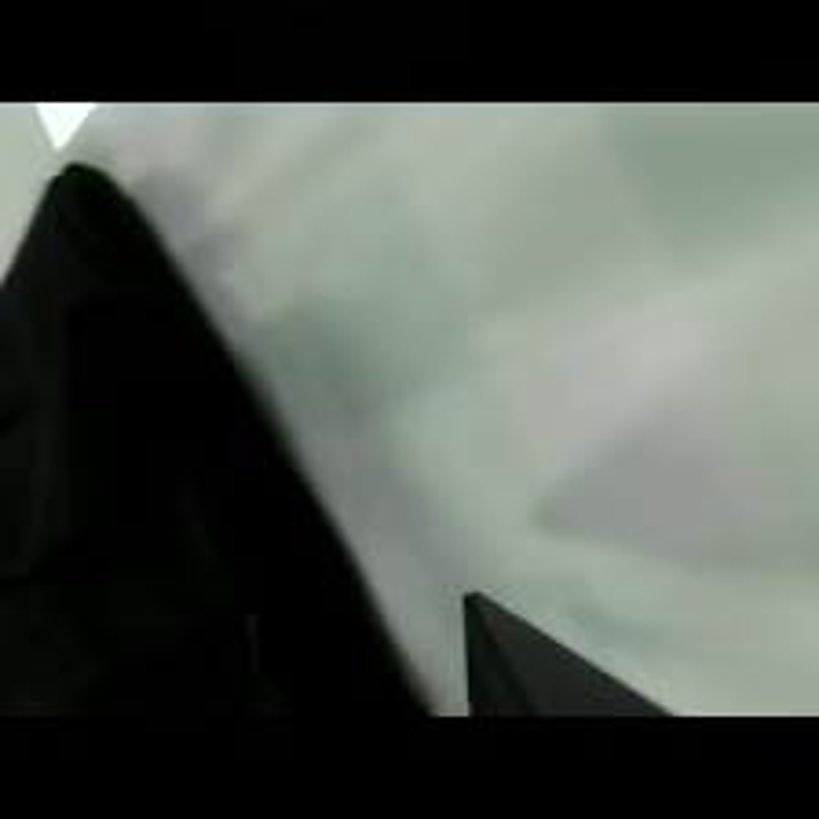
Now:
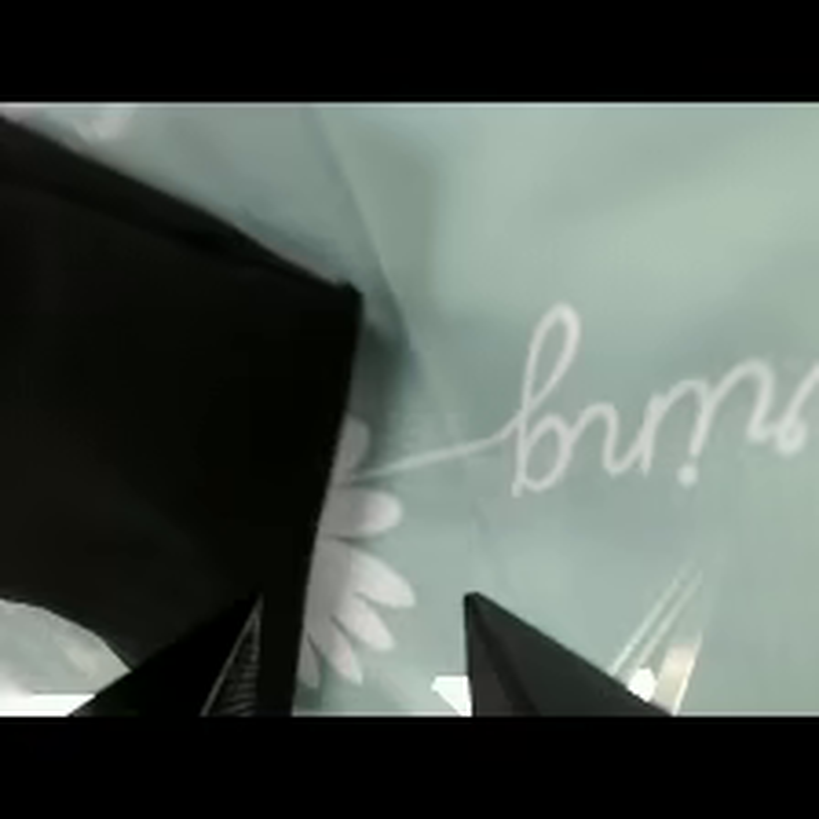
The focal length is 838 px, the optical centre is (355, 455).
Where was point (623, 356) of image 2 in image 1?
out of view
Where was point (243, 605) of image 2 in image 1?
on the gripper
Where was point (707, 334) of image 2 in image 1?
out of view
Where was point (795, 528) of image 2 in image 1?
out of view
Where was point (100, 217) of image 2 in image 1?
out of view
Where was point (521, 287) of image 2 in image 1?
out of view
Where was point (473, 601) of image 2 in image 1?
on the gripper
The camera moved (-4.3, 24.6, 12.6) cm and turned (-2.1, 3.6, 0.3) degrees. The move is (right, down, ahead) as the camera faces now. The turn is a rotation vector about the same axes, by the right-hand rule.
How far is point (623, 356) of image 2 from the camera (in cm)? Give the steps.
Match in image 1: out of view, so can't triangulate
Estimated depth ≈ 17.3 cm
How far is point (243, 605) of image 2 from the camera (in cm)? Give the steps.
Match in image 1: it moves with the camera, so can't triangulate
Estimated depth ≈ 18.5 cm
